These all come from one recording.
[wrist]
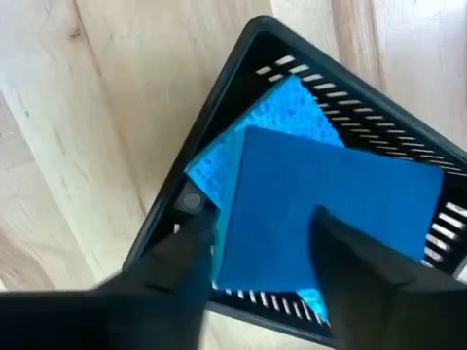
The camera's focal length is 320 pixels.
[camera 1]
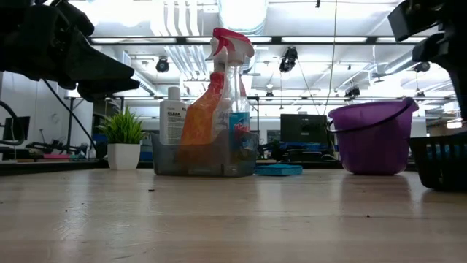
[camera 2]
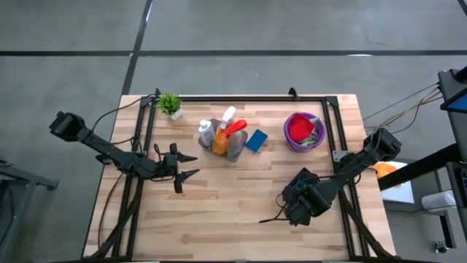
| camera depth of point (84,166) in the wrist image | 18 cm |
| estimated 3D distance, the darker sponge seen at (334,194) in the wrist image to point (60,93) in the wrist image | 14 cm |
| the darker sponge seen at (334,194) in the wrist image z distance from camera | 13 cm |
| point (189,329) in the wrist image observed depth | 7 cm |
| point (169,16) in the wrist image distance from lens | 16 cm |
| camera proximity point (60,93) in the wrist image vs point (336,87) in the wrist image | point (336,87) in the wrist image |
